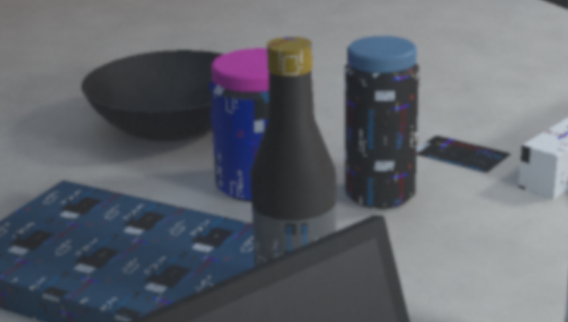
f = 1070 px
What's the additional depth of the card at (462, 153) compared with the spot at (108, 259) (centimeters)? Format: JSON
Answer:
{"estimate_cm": 22.8}
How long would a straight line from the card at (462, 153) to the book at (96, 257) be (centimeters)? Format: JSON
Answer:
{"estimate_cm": 41.0}
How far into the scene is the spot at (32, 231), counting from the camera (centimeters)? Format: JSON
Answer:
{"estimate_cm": 90.9}
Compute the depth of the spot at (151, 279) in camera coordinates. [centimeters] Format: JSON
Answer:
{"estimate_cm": 83.3}
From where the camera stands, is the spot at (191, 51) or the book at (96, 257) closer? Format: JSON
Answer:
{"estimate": "book at (96, 257)"}
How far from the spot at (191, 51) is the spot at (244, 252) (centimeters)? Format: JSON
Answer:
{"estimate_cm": 43.0}
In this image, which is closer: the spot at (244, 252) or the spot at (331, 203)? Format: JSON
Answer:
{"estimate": "spot at (331, 203)"}
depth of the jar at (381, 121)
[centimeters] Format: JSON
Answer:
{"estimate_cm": 94.6}
